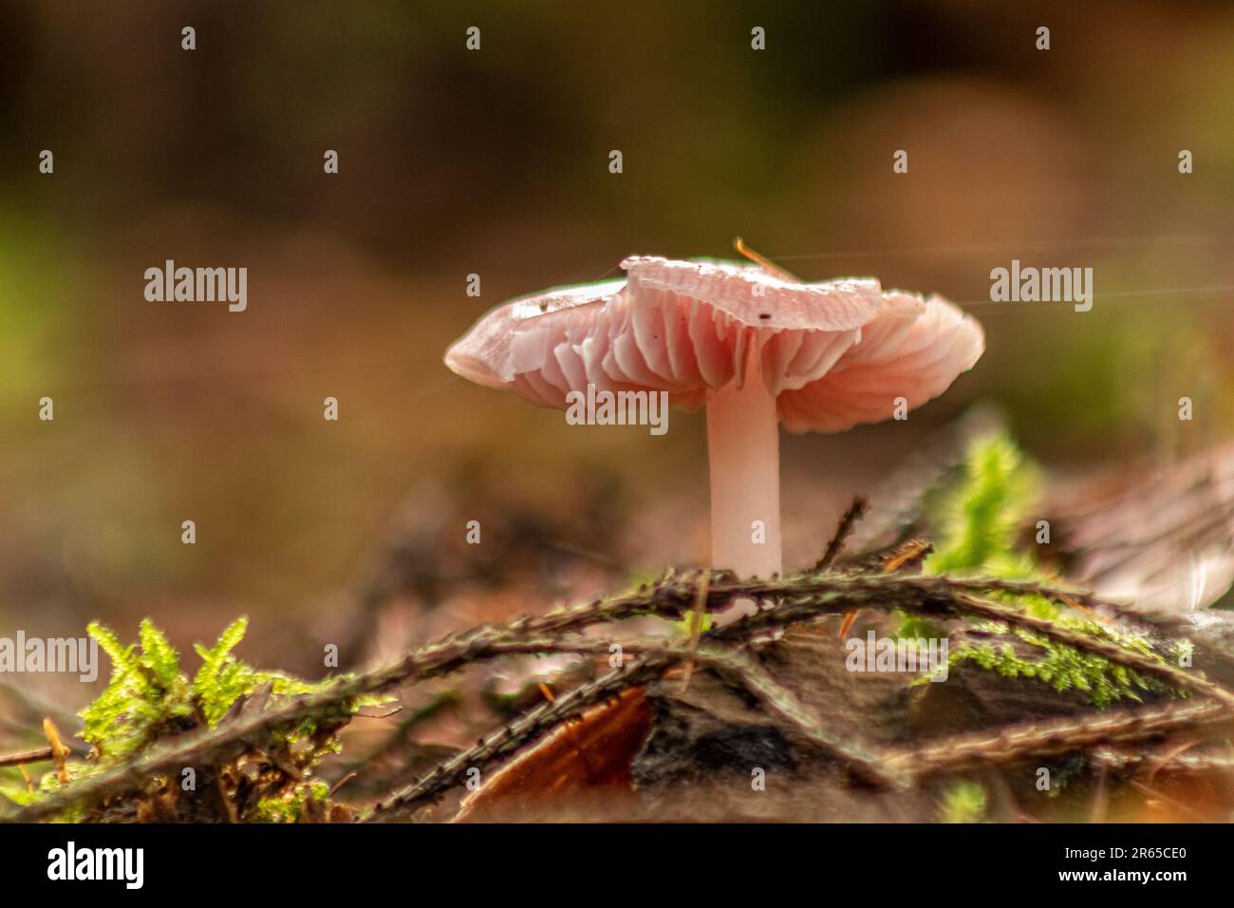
How much distance separates the camera from the twig @ [622, 607]?
Approximately 8.7 centimetres
i need the depth for the mushroom @ [731, 366]
Approximately 11.1 centimetres
Say the depth of the white mushroom stem @ [744, 479].
Approximately 11.3 centimetres
What's the end-to-end length of the mushroom @ [731, 366]?
Approximately 4.1 centimetres
What's the white mushroom stem @ [744, 479]'s width?
Approximately 0.5 centimetres
How far do you reckon the mushroom @ [731, 366] is from the twig @ [622, 607]?
Approximately 3.1 centimetres
